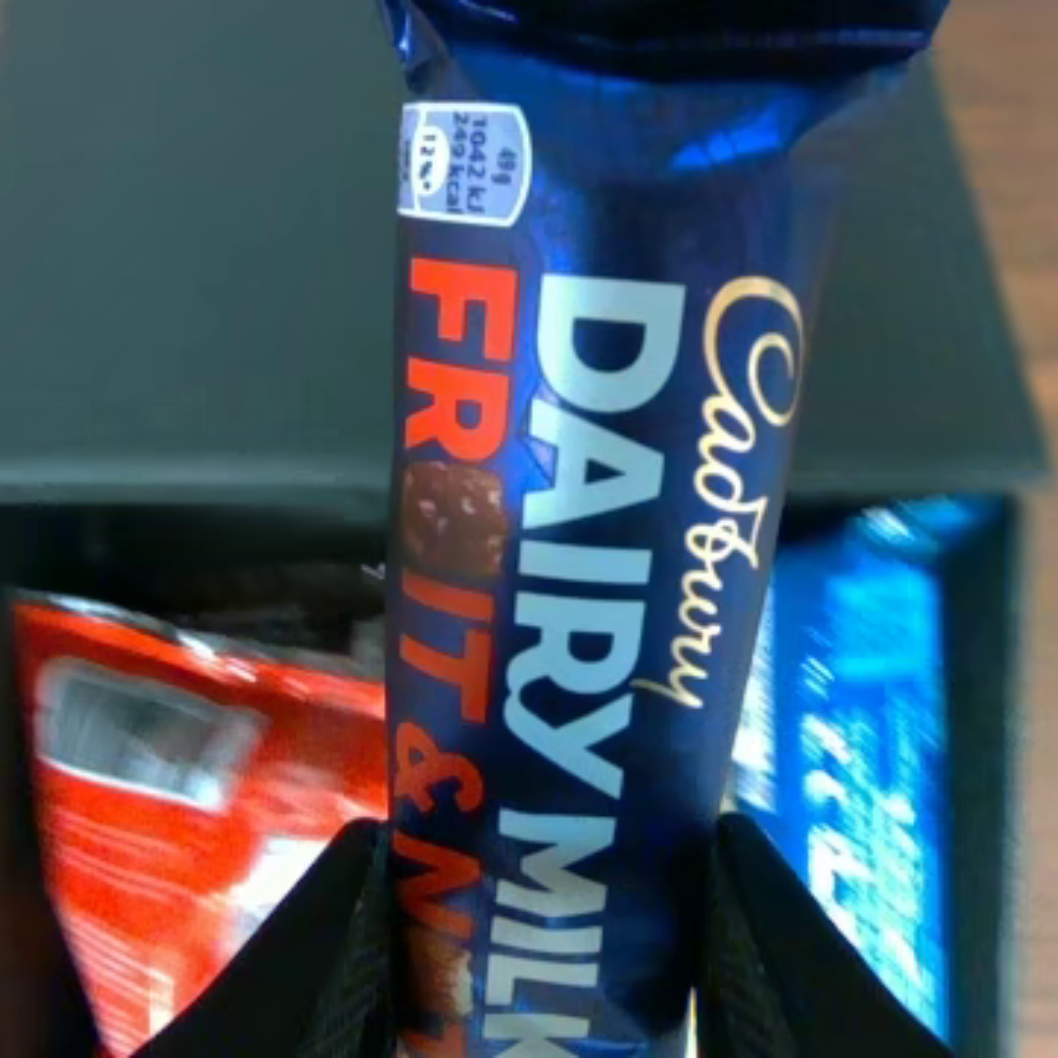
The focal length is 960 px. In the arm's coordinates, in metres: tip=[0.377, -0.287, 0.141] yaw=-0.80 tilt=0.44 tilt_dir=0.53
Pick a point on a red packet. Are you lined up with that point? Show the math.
Red packet: pixel (201, 739)
Going straight down, the gripper lands at: (528, 869)
Error right in the picture: about -0.052 m
Error up in the picture: about -0.008 m (measured parallel to the ground, though from here the point appears above the landing spot)
Picture right, in the arm's axes = (cos(yaw), sin(yaw)) = (cos(-0.80), sin(-0.80)) = (0.697, -0.717)
Picture up, in the arm's axes = (-sin(yaw), cos(yaw)) = (0.717, 0.697)
Move = error right * picture right + error up * picture up = -0.052 * (0.697, -0.717) + (-0.008) * (0.717, 0.697) = (-0.042, 0.032) m
New position = tip + move = (0.377, -0.287) + (-0.042, 0.032) = (0.335, -0.255) m
Distance to move = sqrt((-0.042)^2 + 0.032^2) = 0.053 m
Lined up (within 0.02 m)? 0.053 >= 0.02, so no
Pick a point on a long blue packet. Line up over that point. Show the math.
Long blue packet: pixel (621, 174)
Going straight down, the gripper lands at: (528, 869)
Error right in the picture: about 0.002 m
Error up in the picture: about 0.058 m
Picture right, in the arm's axes = (cos(yaw), sin(yaw)) = (cos(-0.80), sin(-0.80)) = (0.697, -0.717)
Picture up, in the arm's axes = (-sin(yaw), cos(yaw)) = (0.717, 0.697)
Move = error right * picture right + error up * picture up = 0.002 * (0.697, -0.717) + 0.058 * (0.717, 0.697) = (0.043, 0.039) m
New position = tip + move = (0.377, -0.287) + (0.043, 0.039) = (0.420, -0.248) m
Distance to move = sqrt(0.043^2 + 0.039^2) = 0.058 m
Already lined up (within 0.02 m)? 0.058 >= 0.02, so no
